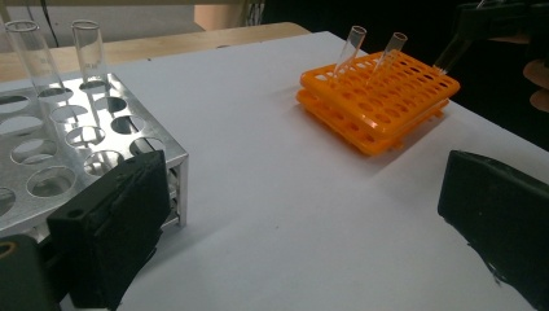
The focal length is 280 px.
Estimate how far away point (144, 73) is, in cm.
34.4
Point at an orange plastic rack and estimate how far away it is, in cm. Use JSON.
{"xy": [372, 105], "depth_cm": 30.9}
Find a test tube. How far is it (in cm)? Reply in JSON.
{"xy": [86, 31], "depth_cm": 16.7}
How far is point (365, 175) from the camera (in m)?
0.30
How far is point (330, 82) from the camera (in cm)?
32.7
